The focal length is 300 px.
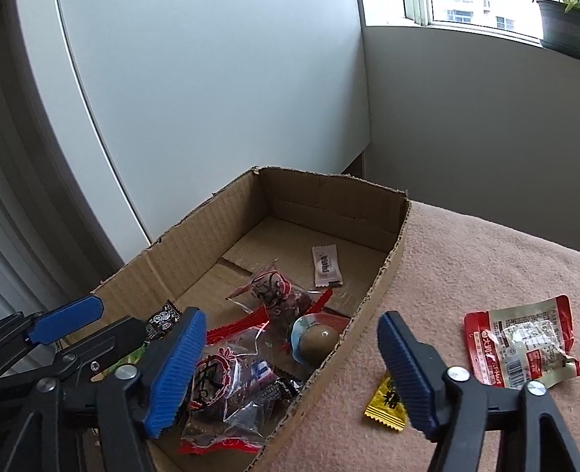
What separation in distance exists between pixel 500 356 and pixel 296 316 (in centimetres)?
15.3

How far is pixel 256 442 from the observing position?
0.363ft

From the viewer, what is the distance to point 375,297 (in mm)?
179

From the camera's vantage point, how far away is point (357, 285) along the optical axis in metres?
0.234

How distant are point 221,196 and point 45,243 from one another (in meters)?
0.260

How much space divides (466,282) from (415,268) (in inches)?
1.89

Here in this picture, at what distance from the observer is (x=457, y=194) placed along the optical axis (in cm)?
67.6

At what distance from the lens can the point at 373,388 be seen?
0.169 meters

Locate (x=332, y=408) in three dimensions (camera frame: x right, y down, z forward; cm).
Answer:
(2.7, 10.9, 16.4)

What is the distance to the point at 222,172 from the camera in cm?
36.5

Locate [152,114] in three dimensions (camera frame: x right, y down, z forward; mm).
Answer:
(-139, -122, 258)

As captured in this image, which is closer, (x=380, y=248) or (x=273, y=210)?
(x=380, y=248)

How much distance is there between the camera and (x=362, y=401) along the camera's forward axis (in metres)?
0.164

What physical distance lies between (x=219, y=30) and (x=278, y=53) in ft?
0.395

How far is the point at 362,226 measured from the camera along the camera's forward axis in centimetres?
26.1

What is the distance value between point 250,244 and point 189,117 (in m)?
0.158

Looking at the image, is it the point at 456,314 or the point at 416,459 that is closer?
the point at 416,459

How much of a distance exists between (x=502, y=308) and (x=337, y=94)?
504 mm

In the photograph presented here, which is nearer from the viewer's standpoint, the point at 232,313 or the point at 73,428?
the point at 73,428

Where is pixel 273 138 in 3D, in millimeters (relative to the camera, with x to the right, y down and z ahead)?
(-25, -145, 428)

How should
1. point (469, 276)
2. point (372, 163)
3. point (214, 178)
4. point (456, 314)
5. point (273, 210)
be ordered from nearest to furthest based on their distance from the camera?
point (456, 314)
point (469, 276)
point (273, 210)
point (214, 178)
point (372, 163)

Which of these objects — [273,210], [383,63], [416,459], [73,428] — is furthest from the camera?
[383,63]

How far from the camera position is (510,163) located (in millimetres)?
536
